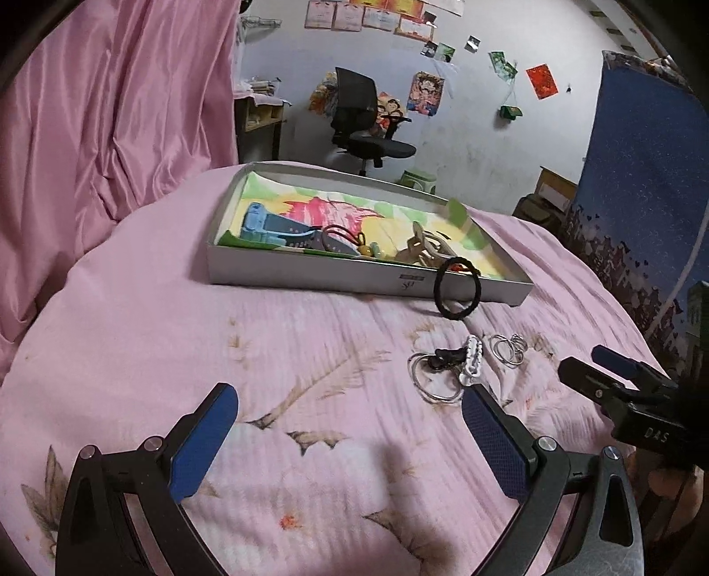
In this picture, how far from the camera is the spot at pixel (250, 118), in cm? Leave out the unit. 100.1
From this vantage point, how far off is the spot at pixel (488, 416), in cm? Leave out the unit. 8.1
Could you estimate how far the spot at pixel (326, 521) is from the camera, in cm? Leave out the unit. 7.6
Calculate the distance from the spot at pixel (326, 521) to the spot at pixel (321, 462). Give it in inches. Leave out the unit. 1.0
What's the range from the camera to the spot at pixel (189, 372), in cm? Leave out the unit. 12.0
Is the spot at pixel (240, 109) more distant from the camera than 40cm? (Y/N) Y
